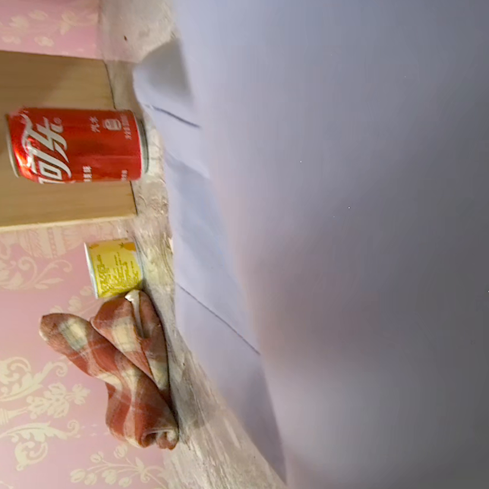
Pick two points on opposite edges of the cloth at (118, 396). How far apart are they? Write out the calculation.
Physical size ≈ 17.4 cm
Endpoints: (96, 314), (132, 443)
Size in pixels = √((132 − 96)² + (443 − 314)²) = 134 px
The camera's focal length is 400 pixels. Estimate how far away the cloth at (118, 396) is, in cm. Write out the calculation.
Depth = focal length × physical size / size in pixels = 400 × 17.4 / 134 = 51.9 cm
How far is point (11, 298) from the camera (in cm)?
68.7
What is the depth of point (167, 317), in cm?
48.0
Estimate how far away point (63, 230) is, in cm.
73.6
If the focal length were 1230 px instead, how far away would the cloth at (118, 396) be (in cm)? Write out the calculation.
Depth = focal length × physical size / size in pixels = 1230 × 17.4 / 134 = 159.7 cm
